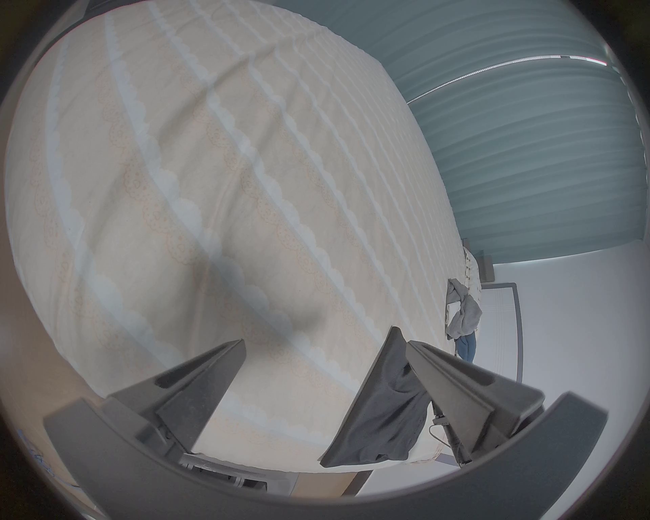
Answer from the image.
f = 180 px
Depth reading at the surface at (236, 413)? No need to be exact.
10 centimetres
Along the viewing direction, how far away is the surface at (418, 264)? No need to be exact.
37 centimetres
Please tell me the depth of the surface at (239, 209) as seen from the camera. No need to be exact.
13 centimetres
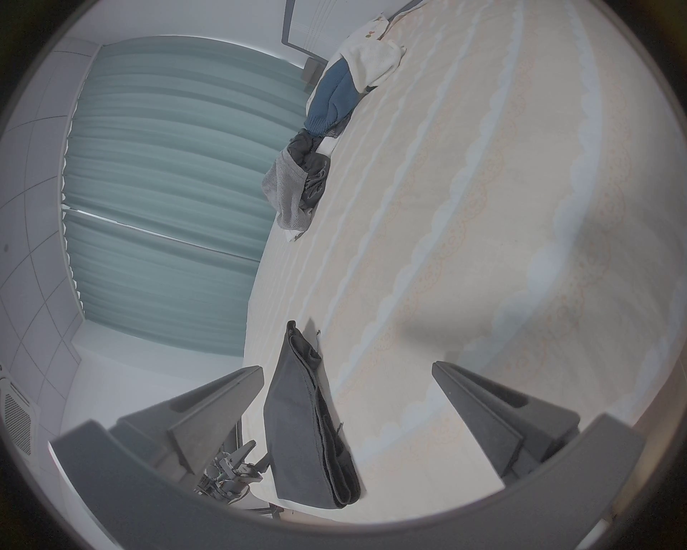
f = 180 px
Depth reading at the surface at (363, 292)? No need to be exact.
18 centimetres
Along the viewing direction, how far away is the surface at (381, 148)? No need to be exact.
21 centimetres
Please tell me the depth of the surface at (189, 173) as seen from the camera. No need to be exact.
108 centimetres
